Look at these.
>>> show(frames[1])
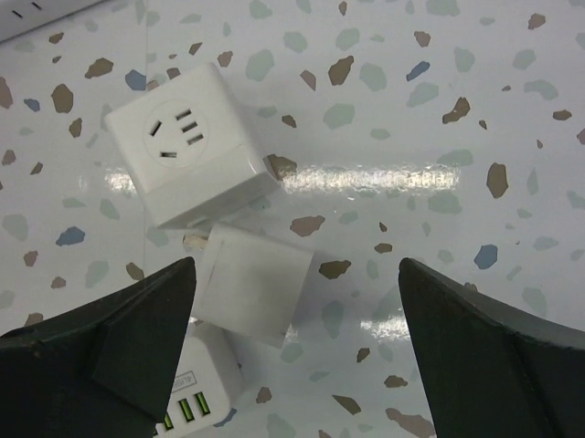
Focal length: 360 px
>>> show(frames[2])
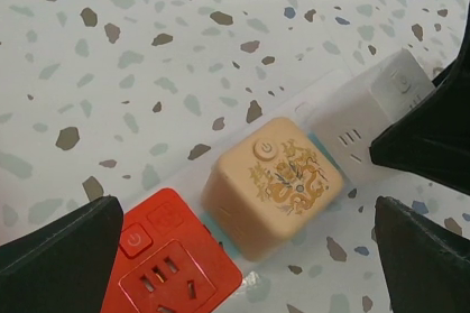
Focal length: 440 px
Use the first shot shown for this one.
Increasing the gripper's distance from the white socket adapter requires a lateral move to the right.
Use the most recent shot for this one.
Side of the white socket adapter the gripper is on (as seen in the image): left
